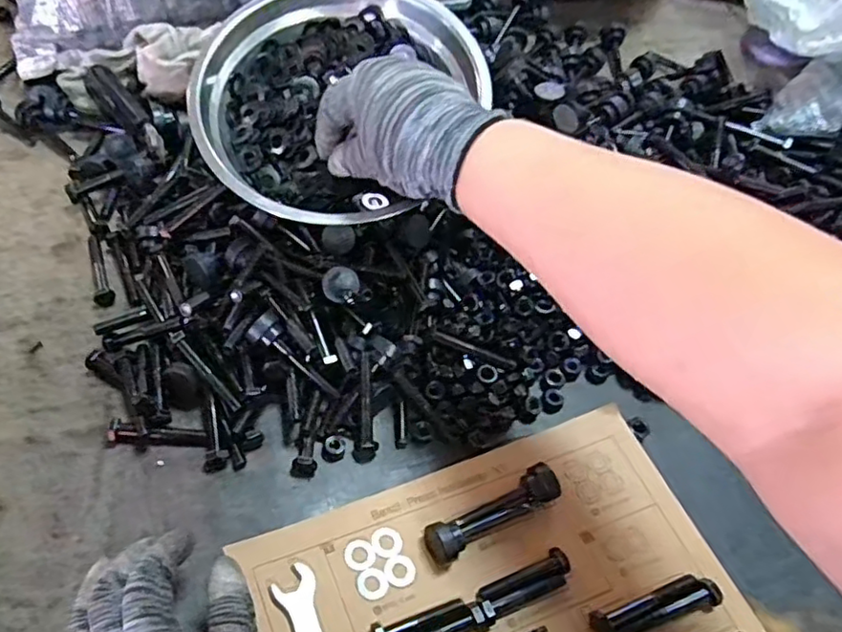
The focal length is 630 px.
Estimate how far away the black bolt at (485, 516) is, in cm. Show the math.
Endpoints: (427, 554), (556, 474)
True span ≈ 10.0 cm
Span in pixels = √((556 − 427)² + (554 − 474)²) = 152 px
Distance = focal length × true span ÷ span in pixels = 630 × 10.0 ÷ 152 = 41.4 cm
